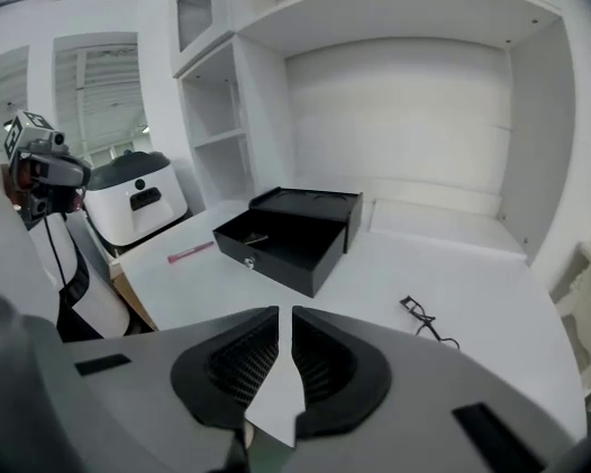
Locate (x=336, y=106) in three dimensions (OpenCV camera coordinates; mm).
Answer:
(132, -397, 436)

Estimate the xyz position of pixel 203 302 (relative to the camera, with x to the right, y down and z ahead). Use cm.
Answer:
(-14.6, 10.9, 24.5)

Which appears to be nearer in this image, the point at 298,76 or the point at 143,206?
the point at 298,76

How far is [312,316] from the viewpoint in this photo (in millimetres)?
92

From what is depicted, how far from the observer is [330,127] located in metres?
0.48

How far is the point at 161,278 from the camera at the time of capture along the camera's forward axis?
29.4cm

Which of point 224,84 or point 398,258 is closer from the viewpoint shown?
point 398,258

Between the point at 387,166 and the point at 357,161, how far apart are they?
0.09m

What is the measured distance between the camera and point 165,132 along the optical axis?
907 mm

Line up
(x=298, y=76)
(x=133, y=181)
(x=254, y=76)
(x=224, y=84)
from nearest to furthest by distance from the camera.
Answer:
(x=254, y=76)
(x=298, y=76)
(x=224, y=84)
(x=133, y=181)

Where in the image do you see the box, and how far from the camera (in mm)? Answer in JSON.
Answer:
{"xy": [293, 236], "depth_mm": 373}

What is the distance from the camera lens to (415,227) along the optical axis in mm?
359

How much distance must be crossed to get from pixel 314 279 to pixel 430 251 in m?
0.26

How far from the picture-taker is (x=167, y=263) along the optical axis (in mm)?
336

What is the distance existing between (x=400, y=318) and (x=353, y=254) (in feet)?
0.48

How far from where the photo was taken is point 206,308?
236 millimetres

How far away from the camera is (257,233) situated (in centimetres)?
39.8

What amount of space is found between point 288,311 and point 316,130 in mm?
538
